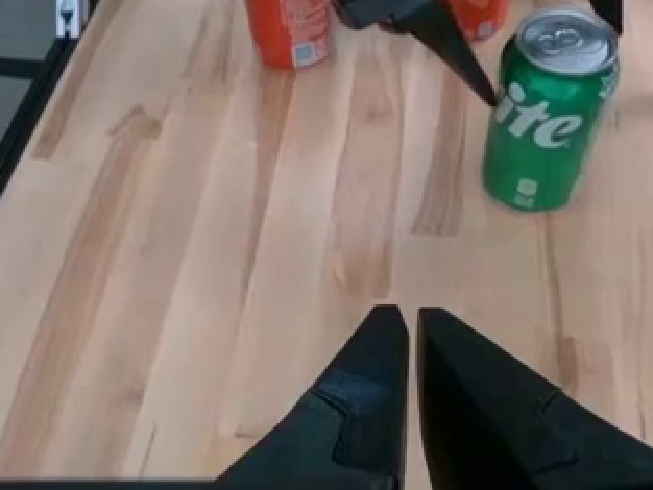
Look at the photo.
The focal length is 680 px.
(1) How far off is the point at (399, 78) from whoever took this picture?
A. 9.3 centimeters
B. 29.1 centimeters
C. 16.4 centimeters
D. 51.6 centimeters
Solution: D
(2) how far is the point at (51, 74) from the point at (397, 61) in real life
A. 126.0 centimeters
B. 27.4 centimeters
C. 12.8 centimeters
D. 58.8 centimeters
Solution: B
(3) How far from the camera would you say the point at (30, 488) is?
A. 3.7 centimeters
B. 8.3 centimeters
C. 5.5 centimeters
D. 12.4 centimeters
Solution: A
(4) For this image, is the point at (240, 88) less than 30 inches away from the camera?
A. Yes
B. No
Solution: A
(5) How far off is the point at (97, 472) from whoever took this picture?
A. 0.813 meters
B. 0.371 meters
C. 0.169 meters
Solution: B
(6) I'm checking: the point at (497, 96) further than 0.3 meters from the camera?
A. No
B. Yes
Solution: B
